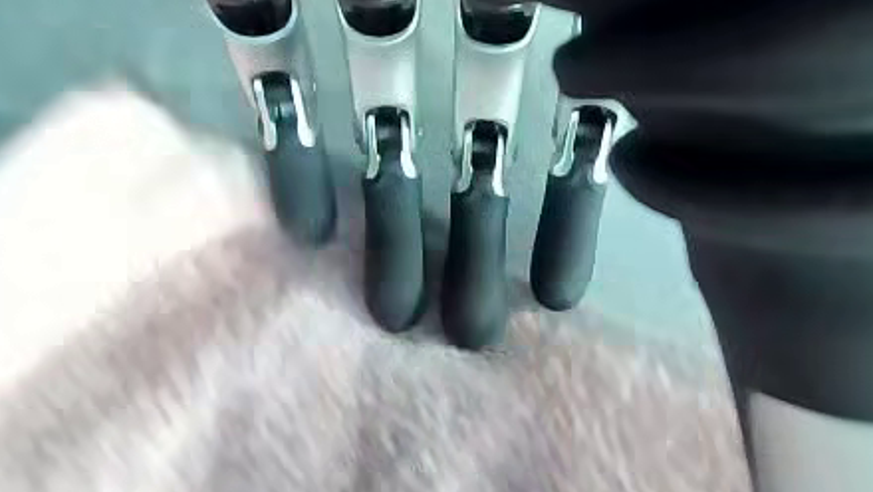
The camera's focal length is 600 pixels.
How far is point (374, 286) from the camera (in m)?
0.142
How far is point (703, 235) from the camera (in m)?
0.061
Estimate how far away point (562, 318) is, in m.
0.139
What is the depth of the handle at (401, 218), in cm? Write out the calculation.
Real span ≈ 1.3 cm
Endpoints: (366, 219), (422, 218)
Apparent span = sqrt((422 - 366)^2 + (219 - 218)^2) = 56 px
Depth = focal length * real span / apparent span = 600 * 1.3 / 56 = 13.9 cm
